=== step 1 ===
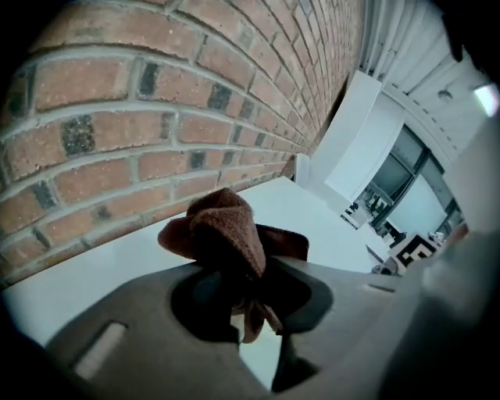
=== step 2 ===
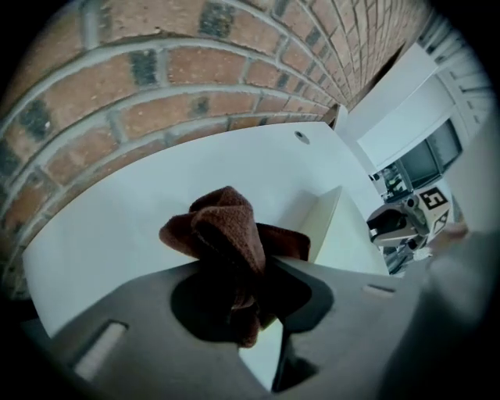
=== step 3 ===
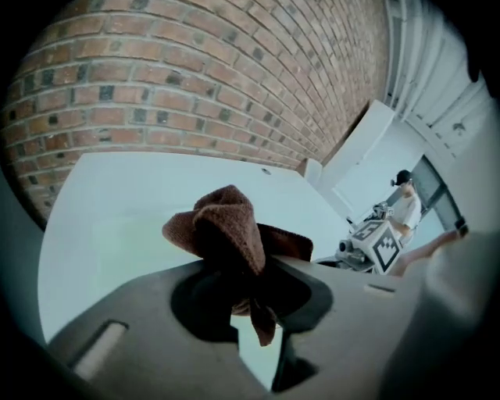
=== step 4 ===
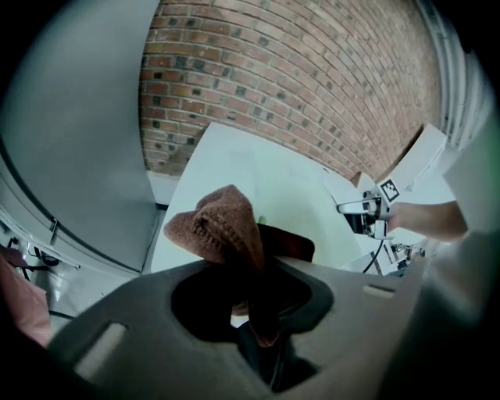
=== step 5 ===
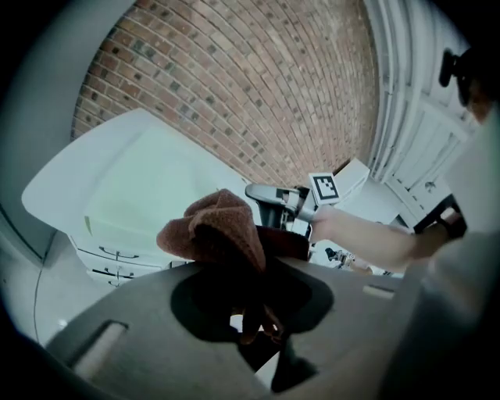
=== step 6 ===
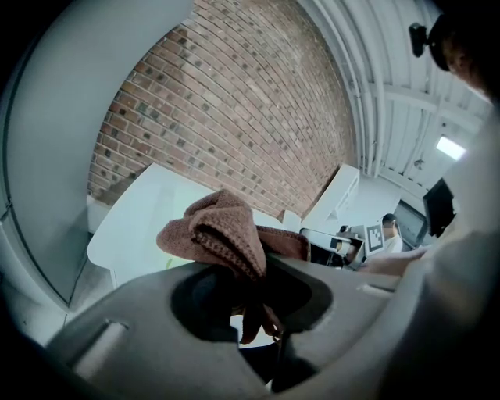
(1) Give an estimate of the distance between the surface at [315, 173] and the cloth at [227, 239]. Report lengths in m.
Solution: approx. 1.503 m
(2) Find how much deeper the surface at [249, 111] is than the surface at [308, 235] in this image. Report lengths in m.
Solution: approx. 0.432 m
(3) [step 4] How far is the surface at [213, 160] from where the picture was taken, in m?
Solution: approx. 0.296 m
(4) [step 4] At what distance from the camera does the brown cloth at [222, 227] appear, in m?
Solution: approx. 0.062 m
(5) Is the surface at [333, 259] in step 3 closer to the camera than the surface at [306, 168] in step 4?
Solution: yep
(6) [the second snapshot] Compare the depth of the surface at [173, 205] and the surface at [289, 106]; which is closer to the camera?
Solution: the surface at [173, 205]
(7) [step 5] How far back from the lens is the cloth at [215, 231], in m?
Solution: approx. 0.072 m
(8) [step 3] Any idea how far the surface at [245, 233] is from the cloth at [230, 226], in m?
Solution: approx. 0.011 m
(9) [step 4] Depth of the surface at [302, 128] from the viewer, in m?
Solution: approx. 0.559 m
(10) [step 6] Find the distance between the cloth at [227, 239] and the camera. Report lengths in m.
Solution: approx. 0.071 m
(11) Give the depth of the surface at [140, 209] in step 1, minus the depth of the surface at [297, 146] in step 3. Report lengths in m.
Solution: -0.582 m
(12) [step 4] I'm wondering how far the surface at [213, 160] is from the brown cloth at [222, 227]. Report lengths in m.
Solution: approx. 0.273 m
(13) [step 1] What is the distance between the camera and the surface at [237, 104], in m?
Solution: approx. 0.191 m
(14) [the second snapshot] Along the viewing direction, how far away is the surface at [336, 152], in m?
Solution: approx. 0.411 m
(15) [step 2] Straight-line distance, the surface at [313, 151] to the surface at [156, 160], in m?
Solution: approx. 0.388 m
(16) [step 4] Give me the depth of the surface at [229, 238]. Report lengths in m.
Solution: approx. 0.063 m
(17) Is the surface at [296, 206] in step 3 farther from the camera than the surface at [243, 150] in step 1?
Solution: yep
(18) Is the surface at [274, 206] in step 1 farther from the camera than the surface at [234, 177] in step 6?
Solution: nope
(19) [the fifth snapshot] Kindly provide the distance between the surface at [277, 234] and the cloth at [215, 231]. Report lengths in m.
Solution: approx. 0.055 m
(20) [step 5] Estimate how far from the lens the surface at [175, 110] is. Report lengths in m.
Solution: approx. 0.440 m
